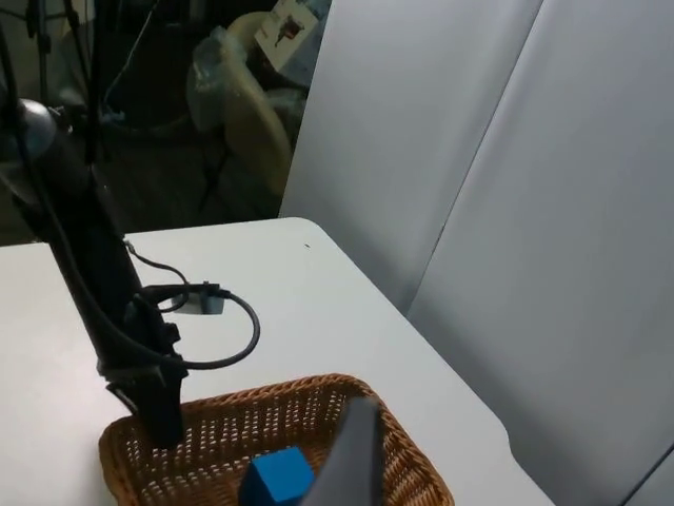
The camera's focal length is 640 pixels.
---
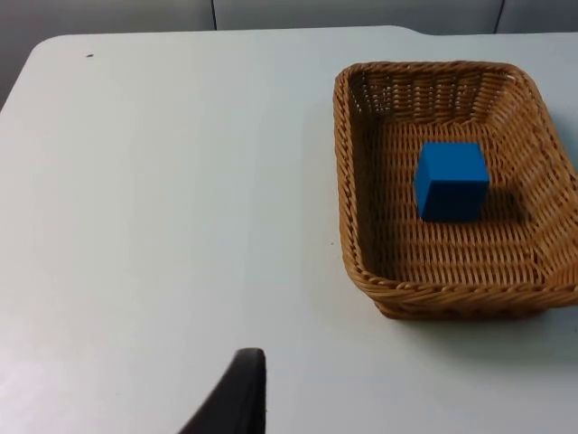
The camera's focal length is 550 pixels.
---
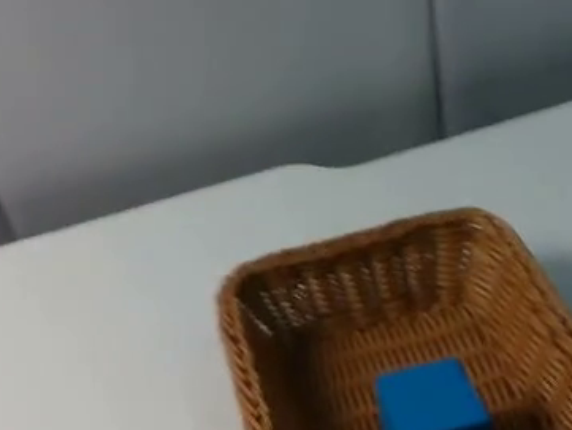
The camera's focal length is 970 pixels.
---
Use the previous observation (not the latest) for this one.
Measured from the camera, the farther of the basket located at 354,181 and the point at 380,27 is the point at 380,27.
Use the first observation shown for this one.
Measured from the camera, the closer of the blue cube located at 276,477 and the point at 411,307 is the blue cube located at 276,477.
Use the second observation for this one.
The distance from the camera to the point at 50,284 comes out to 484 millimetres.
